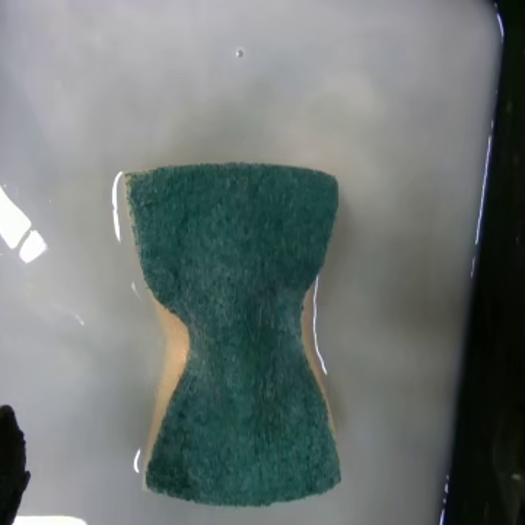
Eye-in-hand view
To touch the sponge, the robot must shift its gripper 6 mm left, 30 mm up and 40 mm forward.
